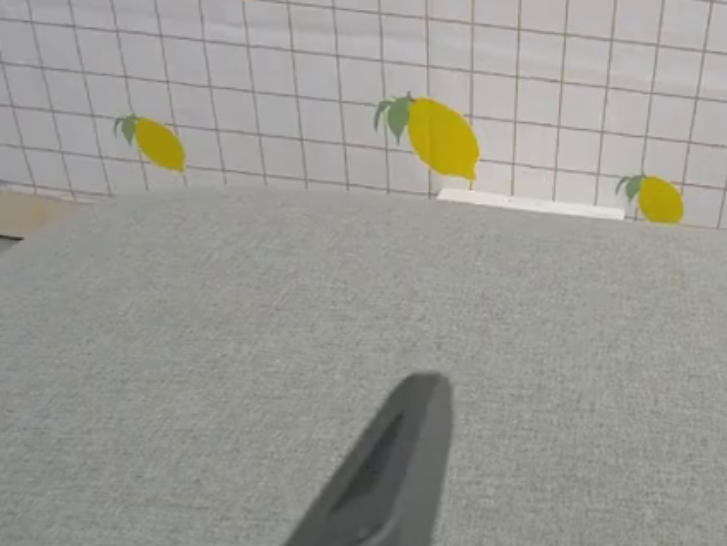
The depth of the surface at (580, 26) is 858 mm.
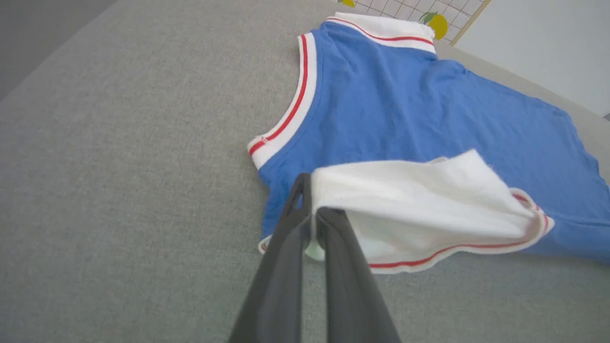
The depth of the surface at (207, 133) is 194 mm.
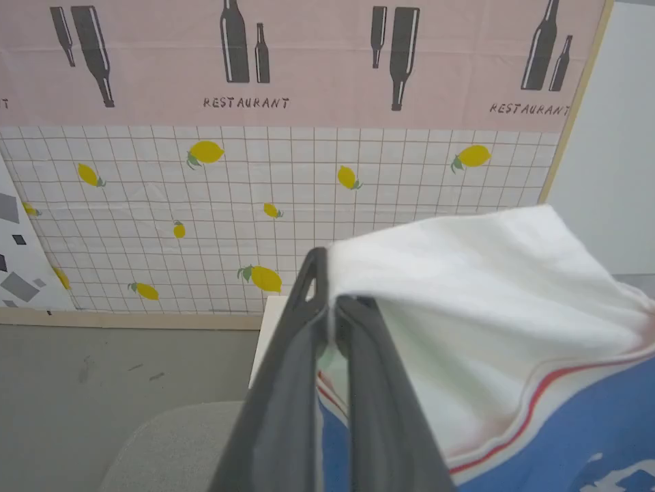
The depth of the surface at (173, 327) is 990 mm.
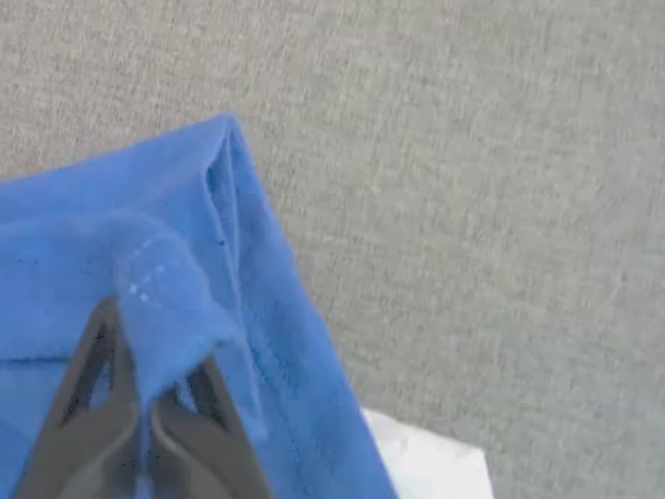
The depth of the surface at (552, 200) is 199 mm.
